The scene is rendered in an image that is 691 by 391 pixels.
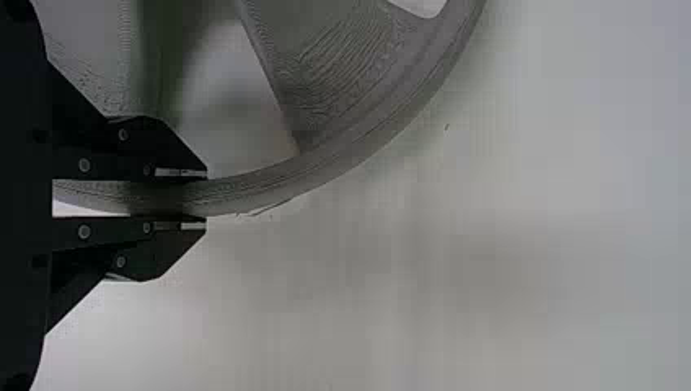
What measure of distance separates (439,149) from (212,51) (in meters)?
0.134

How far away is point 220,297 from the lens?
189mm

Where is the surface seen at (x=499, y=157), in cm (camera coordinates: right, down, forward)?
(8.7, -2.4, 20.0)

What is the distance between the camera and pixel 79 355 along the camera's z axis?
0.185 meters

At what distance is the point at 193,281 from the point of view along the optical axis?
0.619 feet

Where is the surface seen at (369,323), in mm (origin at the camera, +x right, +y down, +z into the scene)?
(12, 69, 194)

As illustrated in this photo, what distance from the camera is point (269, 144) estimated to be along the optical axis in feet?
0.597

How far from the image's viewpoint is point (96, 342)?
0.185m

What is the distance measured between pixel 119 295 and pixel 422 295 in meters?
0.164

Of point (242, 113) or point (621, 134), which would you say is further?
point (621, 134)

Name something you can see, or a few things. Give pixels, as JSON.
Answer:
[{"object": "wheel", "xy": [351, 153]}]

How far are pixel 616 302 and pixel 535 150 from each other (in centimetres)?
10.2

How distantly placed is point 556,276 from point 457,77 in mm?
128

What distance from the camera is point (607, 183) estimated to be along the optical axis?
0.668ft

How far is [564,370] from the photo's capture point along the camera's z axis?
0.661 feet

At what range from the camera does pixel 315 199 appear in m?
0.193
